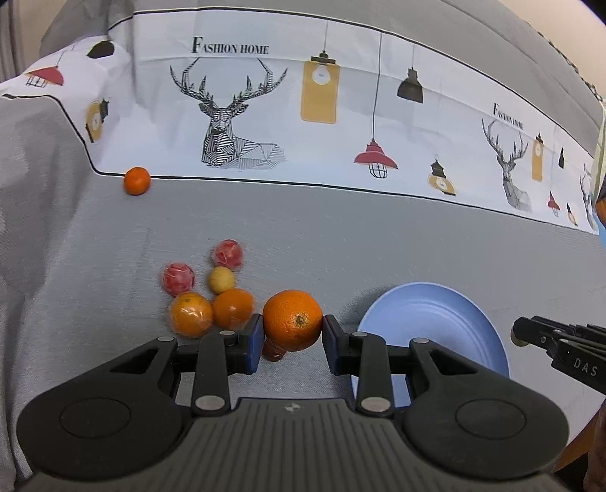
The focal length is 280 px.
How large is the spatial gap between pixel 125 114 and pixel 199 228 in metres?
0.27

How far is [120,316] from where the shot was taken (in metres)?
0.23

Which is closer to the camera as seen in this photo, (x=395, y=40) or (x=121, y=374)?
(x=121, y=374)

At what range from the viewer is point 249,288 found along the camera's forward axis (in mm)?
277

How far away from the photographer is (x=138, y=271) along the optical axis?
0.26 m

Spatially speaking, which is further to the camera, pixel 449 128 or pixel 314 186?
pixel 449 128

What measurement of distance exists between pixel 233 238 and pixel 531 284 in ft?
1.58

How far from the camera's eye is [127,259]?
0.27 meters

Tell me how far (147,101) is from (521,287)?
0.69 meters

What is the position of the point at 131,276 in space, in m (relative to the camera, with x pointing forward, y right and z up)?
(0.255, -0.167, -0.024)

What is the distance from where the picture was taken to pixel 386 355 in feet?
0.28

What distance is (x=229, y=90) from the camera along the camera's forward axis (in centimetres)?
39.2

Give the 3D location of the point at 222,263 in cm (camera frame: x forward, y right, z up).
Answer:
(26.9, -7.1, -1.0)

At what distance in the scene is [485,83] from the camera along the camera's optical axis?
42.0cm

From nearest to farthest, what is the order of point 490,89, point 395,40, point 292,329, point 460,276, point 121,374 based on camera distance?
point 121,374 → point 292,329 → point 460,276 → point 395,40 → point 490,89

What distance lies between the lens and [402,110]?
0.43 m

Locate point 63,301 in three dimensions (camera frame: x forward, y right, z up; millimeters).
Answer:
(217, -240, -51)

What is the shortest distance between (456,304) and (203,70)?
0.49 m

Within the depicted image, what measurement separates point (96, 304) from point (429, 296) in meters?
0.35

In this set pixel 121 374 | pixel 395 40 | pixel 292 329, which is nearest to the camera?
pixel 121 374

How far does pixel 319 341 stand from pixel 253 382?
0.07 metres

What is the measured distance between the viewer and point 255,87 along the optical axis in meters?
0.39

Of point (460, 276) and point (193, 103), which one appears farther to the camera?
point (193, 103)
